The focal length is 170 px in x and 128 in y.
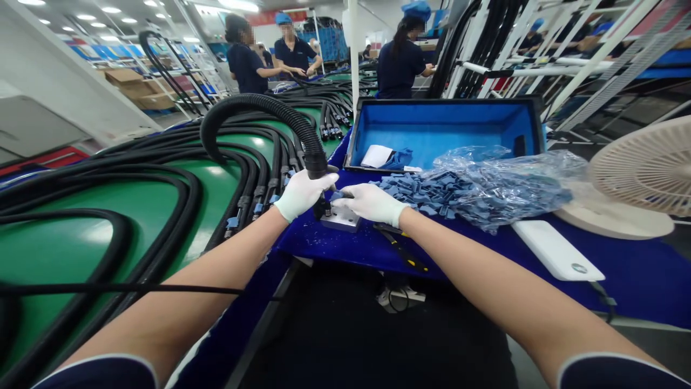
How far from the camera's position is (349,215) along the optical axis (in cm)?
40.0

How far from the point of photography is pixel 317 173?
0.331 metres

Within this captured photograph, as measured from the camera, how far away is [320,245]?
39.8 cm

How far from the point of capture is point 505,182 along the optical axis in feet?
1.277

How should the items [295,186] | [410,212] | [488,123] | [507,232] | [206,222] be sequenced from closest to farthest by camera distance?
[410,212] < [295,186] < [507,232] < [206,222] < [488,123]

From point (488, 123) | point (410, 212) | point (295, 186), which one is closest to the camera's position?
point (410, 212)

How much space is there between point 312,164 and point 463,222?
16.05 inches

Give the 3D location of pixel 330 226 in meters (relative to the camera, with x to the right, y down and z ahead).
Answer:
(-0.049, 0.107, 0.425)

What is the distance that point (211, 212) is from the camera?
603mm

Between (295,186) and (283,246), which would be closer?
(295,186)

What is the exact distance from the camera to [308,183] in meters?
0.324

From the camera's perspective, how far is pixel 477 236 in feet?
1.360

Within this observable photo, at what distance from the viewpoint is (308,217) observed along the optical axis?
0.459 metres

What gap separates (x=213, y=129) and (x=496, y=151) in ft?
3.166

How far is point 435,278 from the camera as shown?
1.082ft

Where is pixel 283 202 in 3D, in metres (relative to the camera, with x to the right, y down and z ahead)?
(-0.123, 0.020, 0.312)

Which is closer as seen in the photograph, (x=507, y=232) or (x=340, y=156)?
(x=507, y=232)

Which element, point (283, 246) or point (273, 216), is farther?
point (283, 246)

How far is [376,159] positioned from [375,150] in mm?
62

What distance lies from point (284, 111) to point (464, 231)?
0.520 metres

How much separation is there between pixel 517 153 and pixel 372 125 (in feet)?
1.976

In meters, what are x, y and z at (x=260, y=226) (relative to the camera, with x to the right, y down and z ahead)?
(-0.150, 0.072, 0.280)

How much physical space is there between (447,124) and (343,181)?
2.062ft
